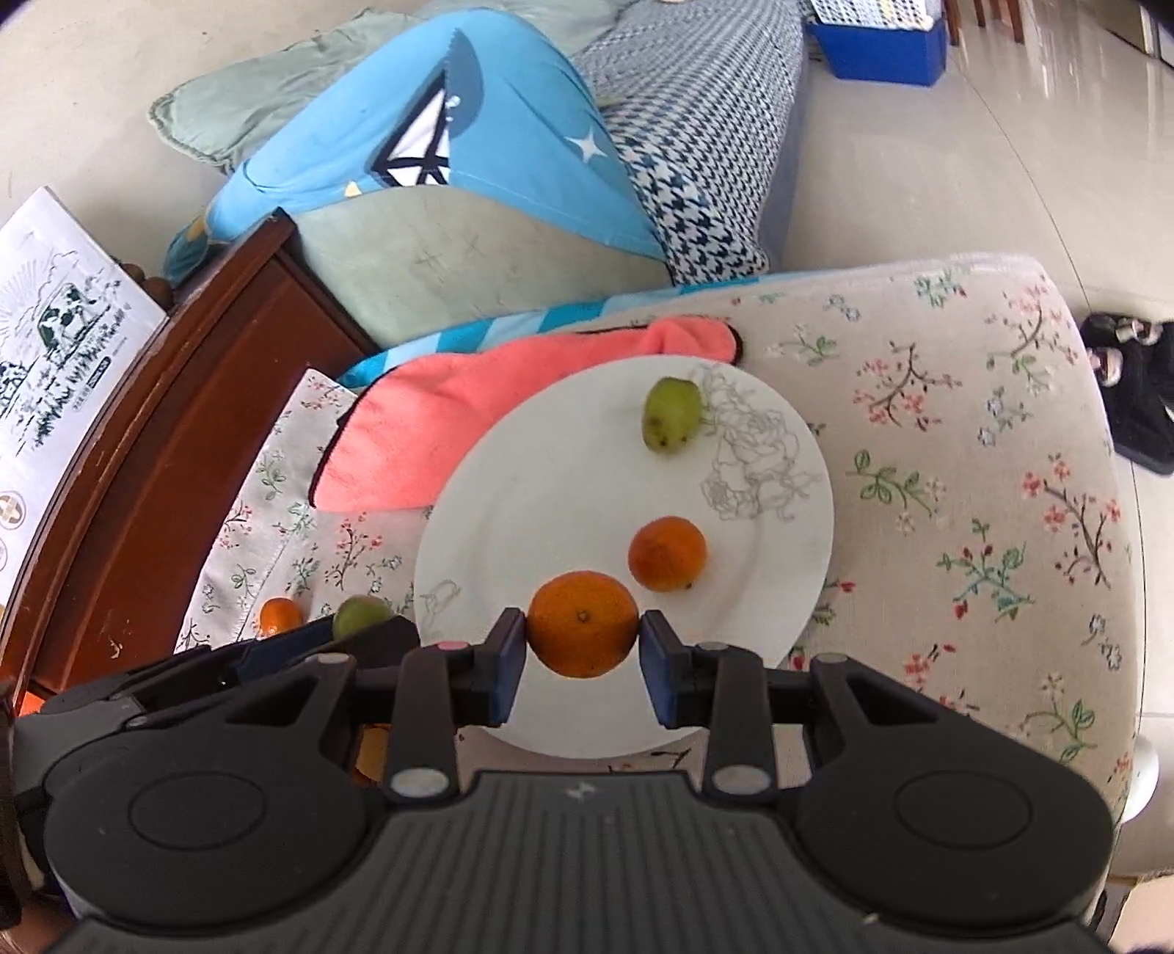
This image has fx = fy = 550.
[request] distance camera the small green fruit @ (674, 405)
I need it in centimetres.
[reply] approximately 24.9 cm
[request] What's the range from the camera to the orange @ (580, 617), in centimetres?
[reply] approximately 13.2 cm
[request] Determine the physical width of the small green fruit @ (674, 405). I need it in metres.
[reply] approximately 0.028 m
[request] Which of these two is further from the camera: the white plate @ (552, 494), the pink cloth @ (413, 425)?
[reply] the pink cloth
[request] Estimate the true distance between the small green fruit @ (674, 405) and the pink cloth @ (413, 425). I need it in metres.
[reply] approximately 0.180 m
